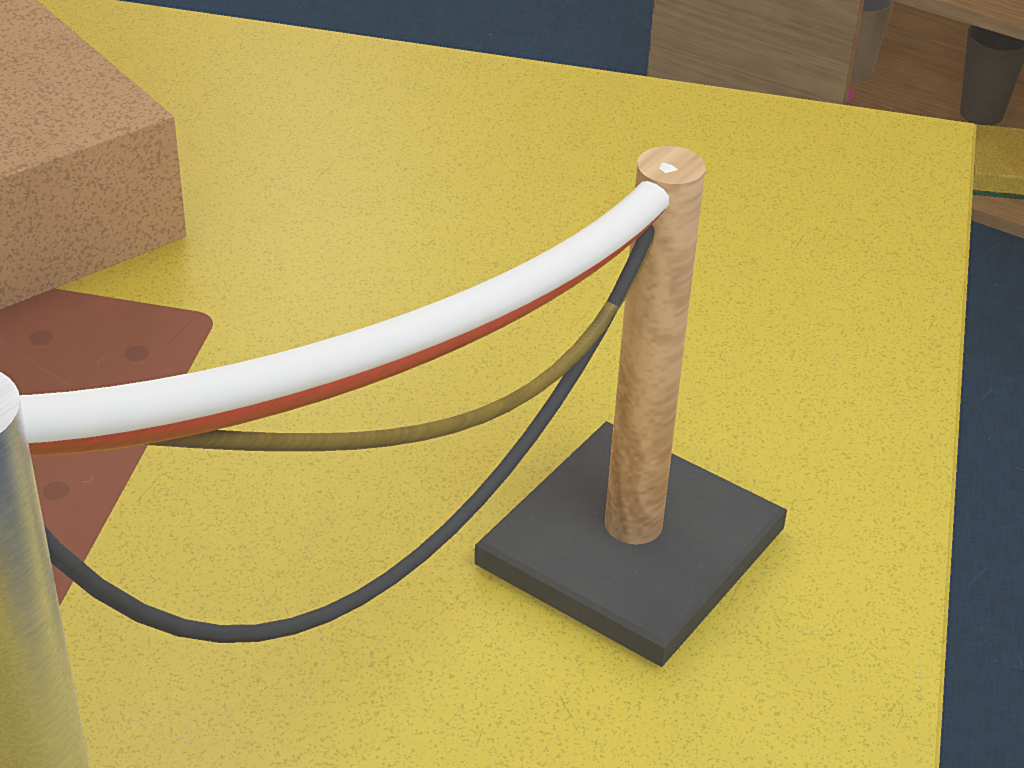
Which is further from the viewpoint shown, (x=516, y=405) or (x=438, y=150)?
(x=438, y=150)

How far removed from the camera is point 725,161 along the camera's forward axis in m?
0.979

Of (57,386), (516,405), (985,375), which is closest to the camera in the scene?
(516,405)

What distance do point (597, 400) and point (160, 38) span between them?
1.305 feet

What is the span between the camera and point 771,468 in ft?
2.605

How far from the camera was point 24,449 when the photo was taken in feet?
1.268

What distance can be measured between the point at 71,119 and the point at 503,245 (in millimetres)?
219

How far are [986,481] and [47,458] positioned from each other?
124.5cm

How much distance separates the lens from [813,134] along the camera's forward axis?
100.2cm

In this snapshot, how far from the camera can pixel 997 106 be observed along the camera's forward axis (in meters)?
2.290

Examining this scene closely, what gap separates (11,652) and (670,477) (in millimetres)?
399

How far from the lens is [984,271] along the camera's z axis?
2098 millimetres

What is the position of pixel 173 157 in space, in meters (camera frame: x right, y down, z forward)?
(-0.164, -0.109, 0.877)

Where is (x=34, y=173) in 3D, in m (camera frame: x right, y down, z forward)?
(-0.219, -0.096, 0.831)

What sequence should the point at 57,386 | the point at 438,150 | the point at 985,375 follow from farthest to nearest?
the point at 985,375, the point at 438,150, the point at 57,386

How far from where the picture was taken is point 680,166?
2.067 ft

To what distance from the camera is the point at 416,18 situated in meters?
2.506

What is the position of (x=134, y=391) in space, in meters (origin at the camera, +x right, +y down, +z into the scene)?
(-0.089, 0.002, 0.427)

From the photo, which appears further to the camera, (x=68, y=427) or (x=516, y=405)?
(x=516, y=405)

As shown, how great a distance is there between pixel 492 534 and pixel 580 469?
2.14 inches

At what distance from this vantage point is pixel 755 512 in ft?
2.464

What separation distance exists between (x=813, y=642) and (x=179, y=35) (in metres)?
0.558

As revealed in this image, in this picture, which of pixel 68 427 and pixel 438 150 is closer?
pixel 68 427
